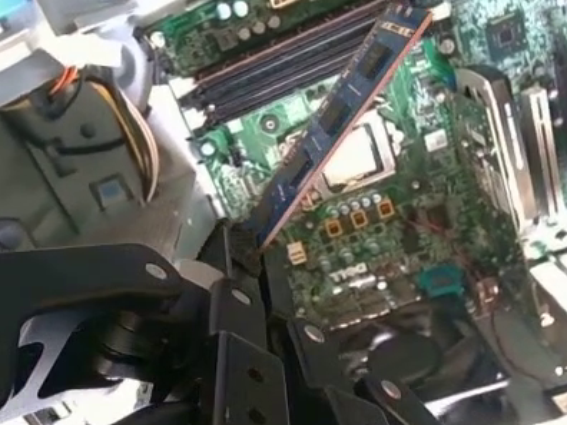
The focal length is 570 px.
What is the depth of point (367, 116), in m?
0.352
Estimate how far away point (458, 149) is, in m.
0.361
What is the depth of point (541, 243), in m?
0.397
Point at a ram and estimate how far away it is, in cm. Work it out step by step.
Pixel: (348, 115)
Endpoints: (255, 232), (413, 7)
Size in the image = sqrt((413 - 255)^2 + (232 - 7)^2) = 275 px
True size ≈ 7.1 cm
Depth = focal length * true size / size in the image = 570 * 7.1 / 275 = 14.7 cm
